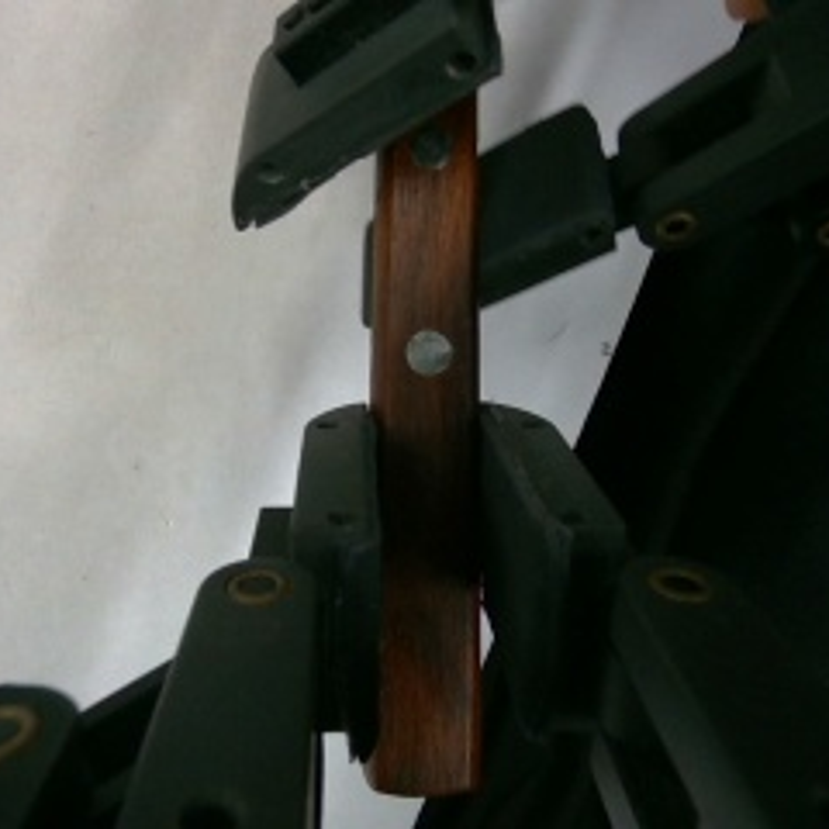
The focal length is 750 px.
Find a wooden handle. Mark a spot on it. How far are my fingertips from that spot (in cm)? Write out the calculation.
Where the fingertips would meet: pixel (425, 465), depth ≈ 11.4 cm
Wooden handle: pixel (426, 309), depth ≈ 8.4 cm
Ahead = object depth - fingertip depth = 8.4 - 11.4 = -3.0 cm
Right of the fingertips ≈ -0.2 cm
Down from the fingertips ≈ -1.9 cm
Straight-line distance = √(ahead² + right² + down²) = √((-3.0)² + (-0.2)² + (-1.9)²) = 3.6 cm
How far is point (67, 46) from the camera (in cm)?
15.0
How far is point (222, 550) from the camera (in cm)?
16.1
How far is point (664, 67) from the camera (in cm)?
16.8
